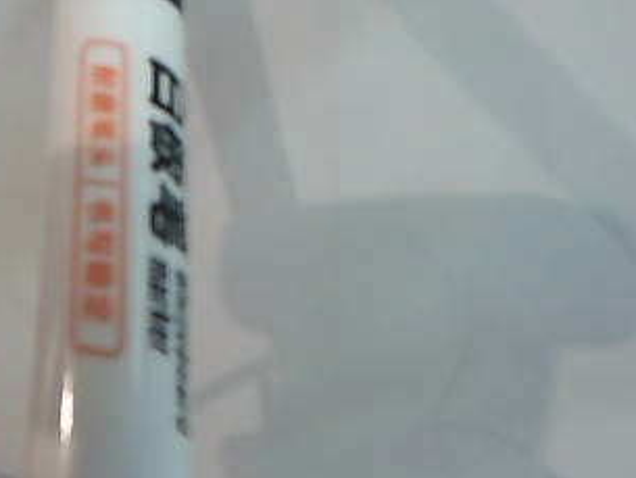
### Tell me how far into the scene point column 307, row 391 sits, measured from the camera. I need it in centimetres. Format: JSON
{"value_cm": 24.3}

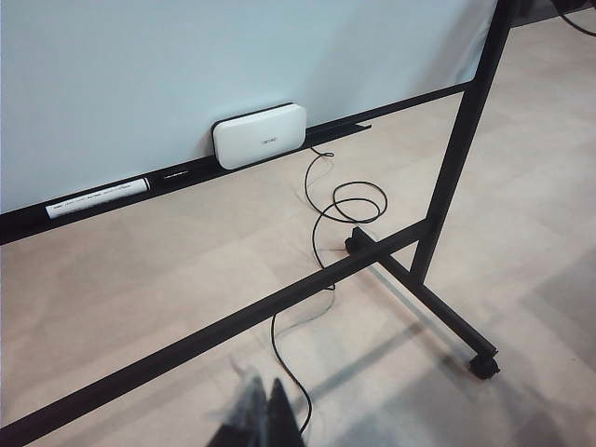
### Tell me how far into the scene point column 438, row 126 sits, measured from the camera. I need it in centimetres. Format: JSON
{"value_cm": 207.9}

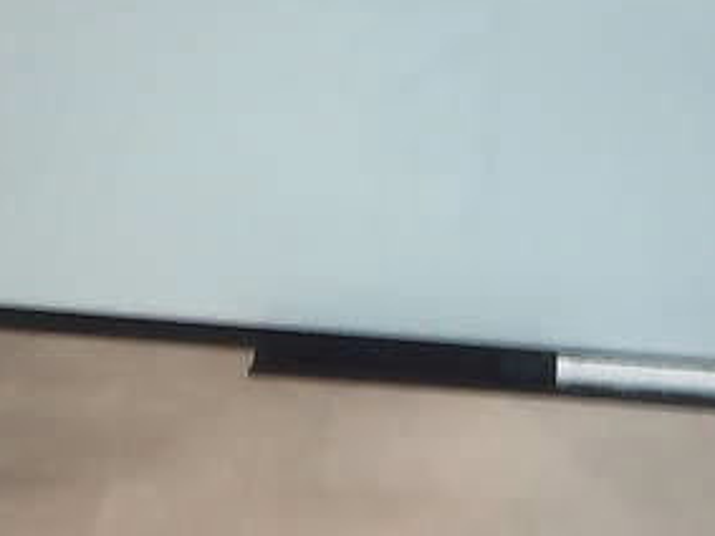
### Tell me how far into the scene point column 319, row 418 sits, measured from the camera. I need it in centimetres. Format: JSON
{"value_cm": 184.6}

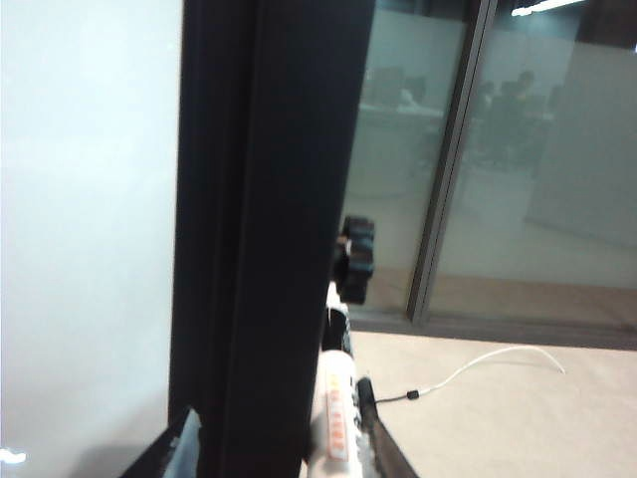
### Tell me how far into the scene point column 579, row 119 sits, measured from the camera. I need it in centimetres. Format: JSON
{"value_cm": 159.6}

